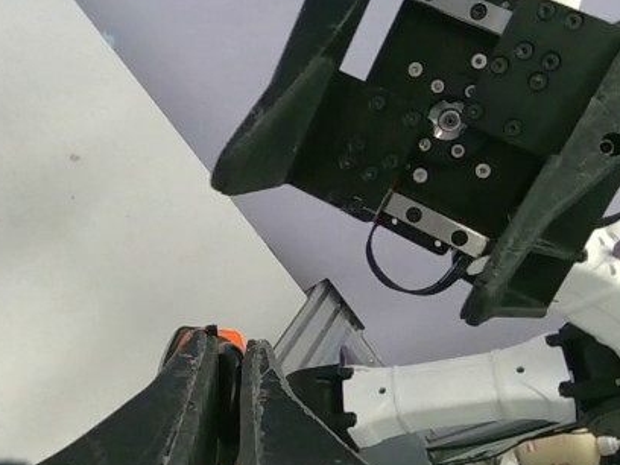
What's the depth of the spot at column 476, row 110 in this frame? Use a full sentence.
The depth of the spot at column 476, row 110 is 0.252 meters.
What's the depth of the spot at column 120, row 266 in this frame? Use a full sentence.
The depth of the spot at column 120, row 266 is 0.685 meters.
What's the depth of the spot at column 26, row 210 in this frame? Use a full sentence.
The depth of the spot at column 26, row 210 is 0.629 meters.
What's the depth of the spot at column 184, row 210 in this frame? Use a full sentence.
The depth of the spot at column 184, row 210 is 0.806 meters.
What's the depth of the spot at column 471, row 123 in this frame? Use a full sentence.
The depth of the spot at column 471, row 123 is 0.253 meters.
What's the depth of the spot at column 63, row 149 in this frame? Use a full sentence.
The depth of the spot at column 63, row 149 is 0.701 meters.
